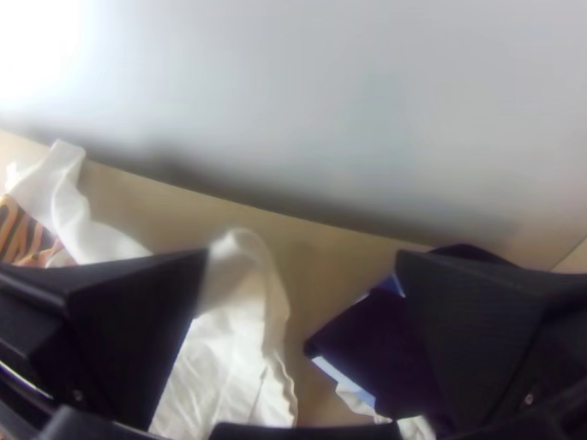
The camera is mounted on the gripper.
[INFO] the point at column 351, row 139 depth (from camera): 15.0 inches
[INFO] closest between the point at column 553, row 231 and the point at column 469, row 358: The point at column 469, row 358
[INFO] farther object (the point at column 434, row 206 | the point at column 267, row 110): The point at column 434, row 206
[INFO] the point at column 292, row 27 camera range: 11.1 inches
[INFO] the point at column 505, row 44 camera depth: 8.7 inches
